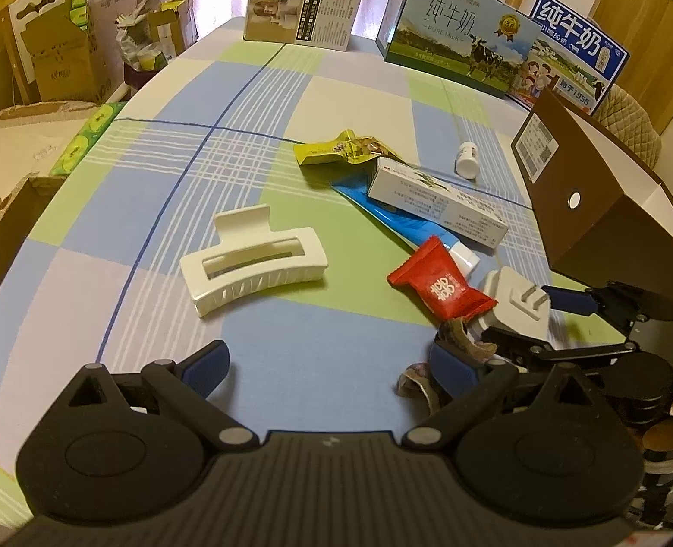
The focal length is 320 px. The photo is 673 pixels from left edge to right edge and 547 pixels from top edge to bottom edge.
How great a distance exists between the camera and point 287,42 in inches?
17.46

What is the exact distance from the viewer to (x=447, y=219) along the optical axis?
25.4 centimetres

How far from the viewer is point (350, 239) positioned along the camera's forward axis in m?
0.246

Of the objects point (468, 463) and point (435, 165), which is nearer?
point (468, 463)

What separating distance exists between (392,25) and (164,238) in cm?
52.5

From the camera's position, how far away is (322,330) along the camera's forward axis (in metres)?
0.199

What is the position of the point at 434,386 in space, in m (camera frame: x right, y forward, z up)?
(0.050, 0.151, -0.057)

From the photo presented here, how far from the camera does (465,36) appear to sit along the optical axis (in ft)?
1.412

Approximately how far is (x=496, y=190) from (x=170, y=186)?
13.50 inches

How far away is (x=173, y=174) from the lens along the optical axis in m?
0.242

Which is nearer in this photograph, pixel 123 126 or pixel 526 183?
pixel 123 126

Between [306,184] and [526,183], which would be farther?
[526,183]

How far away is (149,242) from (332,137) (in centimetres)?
20.9

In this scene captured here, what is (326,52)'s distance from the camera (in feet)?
1.479

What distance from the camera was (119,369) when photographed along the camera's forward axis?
0.152 metres

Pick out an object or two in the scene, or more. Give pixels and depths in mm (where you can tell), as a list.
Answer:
- checked tablecloth (166, 185): 234 mm
- brown scrunchie (467, 343)
- beige box (303, 12): 397 mm
- adapter (510, 300): 210 mm

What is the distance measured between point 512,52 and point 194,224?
63.4 cm

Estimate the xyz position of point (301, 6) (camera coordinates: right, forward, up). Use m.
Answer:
(-0.055, 0.387, 0.432)
